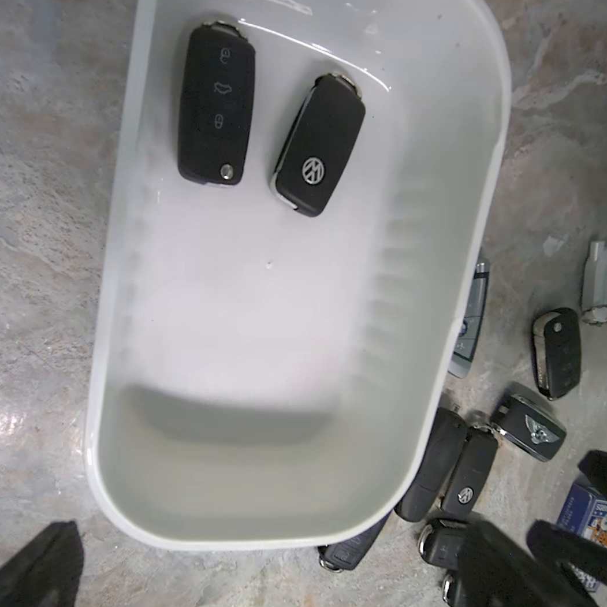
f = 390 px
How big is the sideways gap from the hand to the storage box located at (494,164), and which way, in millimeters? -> 105 mm right or so.
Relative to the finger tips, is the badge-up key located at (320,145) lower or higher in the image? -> In the image, the badge-up key located at (320,145) appears higher than the finger tips.
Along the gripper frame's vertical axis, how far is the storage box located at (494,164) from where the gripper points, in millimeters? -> The up/down offset of the storage box located at (494,164) from the tool axis, in gripper coordinates, is 66 mm up.
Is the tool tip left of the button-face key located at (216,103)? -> no
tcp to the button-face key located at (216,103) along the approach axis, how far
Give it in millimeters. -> Looks like 144 mm.
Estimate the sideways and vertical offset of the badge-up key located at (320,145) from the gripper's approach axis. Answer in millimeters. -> To line the gripper up with the badge-up key located at (320,145) in its own frame, it should move 28 mm right and 72 mm up.
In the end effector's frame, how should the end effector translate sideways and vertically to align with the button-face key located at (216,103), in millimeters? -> Move the gripper 24 mm left and 90 mm up.
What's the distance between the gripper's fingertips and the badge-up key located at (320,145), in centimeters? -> Approximately 17.4 cm.
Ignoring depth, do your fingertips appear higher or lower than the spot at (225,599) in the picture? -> The fingertips are higher in the picture.
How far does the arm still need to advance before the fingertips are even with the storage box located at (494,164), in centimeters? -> Around 12.7 cm forward.
